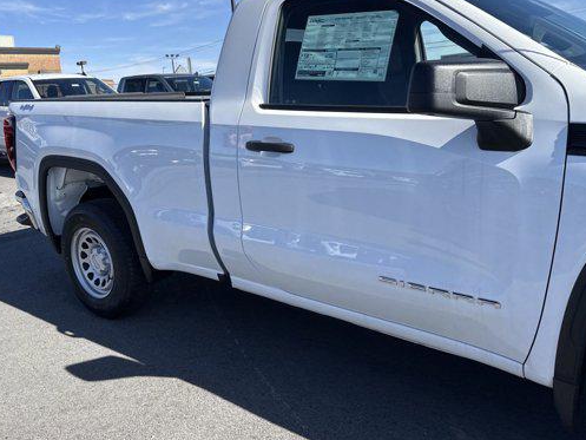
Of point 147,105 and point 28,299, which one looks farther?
point 28,299

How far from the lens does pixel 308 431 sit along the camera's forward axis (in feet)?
9.38

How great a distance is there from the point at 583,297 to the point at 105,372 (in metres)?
2.62

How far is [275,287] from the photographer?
10.2ft

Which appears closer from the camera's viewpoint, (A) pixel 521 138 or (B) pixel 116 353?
(A) pixel 521 138

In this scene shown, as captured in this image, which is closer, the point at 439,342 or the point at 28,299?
the point at 439,342

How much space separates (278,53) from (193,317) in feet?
6.85

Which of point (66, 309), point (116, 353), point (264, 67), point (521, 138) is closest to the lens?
point (521, 138)

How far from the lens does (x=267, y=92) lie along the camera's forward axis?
2.98m

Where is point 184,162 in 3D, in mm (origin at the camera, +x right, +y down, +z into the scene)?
(-609, -324, 3255)

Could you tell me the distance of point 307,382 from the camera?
3.29 meters

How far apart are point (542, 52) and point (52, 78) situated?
10672 millimetres

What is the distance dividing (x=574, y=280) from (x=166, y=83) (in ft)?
41.4

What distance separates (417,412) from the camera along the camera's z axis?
299cm

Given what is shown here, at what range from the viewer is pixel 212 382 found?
3.33m

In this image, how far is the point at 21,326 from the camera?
418 cm

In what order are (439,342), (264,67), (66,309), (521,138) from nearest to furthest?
1. (521,138)
2. (439,342)
3. (264,67)
4. (66,309)

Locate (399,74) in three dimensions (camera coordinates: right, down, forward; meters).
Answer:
(0.48, -0.66, 2.64)

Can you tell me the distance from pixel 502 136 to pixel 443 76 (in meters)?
0.33

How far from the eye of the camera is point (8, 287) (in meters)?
5.00

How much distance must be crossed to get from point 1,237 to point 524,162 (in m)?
6.26

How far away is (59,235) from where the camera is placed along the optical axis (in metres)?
4.56

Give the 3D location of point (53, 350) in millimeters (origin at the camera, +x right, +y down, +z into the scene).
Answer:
(-1546, 844, 3771)
